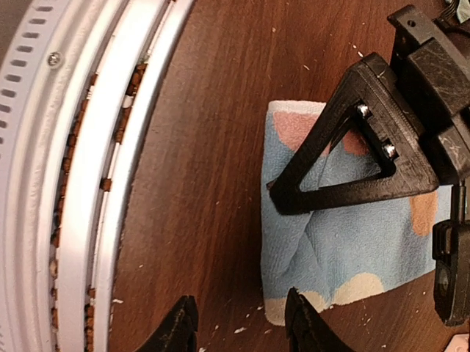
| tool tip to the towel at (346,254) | 9 cm |
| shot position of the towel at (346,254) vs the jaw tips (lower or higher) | higher |
